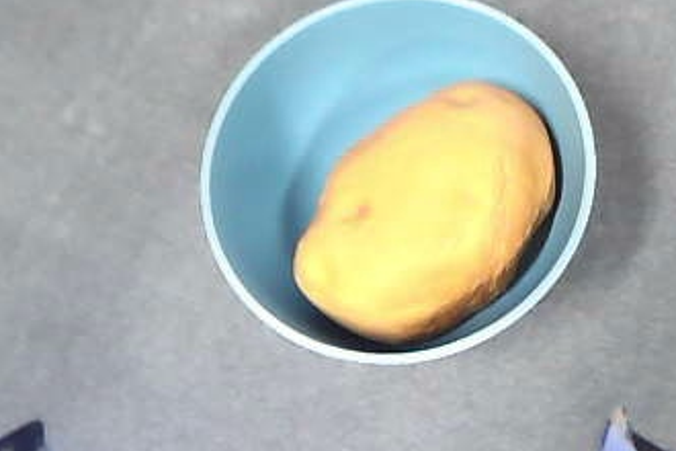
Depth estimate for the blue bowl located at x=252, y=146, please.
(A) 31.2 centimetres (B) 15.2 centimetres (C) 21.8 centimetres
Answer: (A)
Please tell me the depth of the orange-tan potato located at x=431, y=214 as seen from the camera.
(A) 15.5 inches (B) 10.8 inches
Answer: (B)
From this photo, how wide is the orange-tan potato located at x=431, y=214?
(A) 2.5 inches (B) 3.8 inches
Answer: (A)
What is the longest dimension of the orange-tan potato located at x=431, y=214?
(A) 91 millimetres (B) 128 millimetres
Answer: (A)
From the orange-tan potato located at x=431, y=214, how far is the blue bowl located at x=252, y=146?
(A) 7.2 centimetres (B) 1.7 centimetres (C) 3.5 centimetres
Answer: (A)
